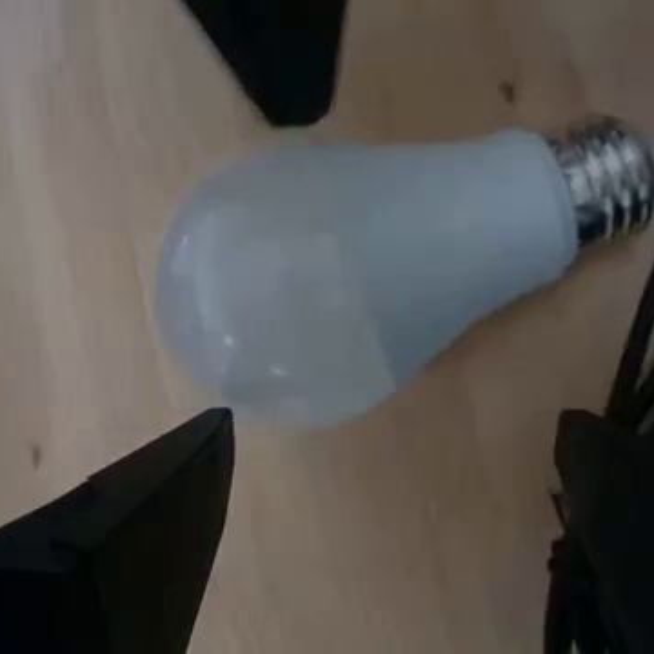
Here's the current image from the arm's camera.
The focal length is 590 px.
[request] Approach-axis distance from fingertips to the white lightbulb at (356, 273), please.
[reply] The white lightbulb at (356, 273) is 2.9 centimetres ahead.
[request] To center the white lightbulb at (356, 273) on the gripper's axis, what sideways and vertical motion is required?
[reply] Go 0.7 centimetres to the left and 2.3 centimetres up.
